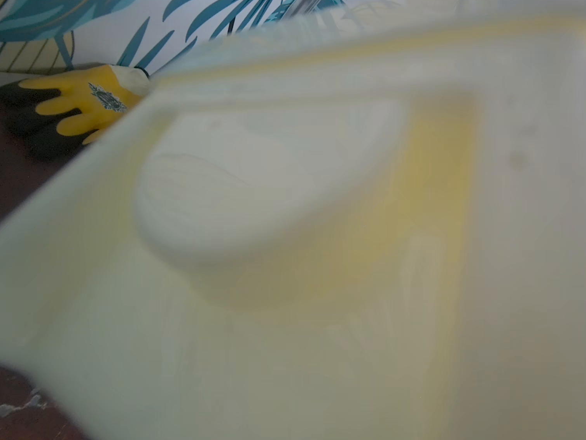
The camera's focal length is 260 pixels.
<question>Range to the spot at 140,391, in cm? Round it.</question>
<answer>17 cm</answer>
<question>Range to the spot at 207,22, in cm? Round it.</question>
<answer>51 cm</answer>
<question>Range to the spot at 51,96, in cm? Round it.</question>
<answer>33 cm</answer>
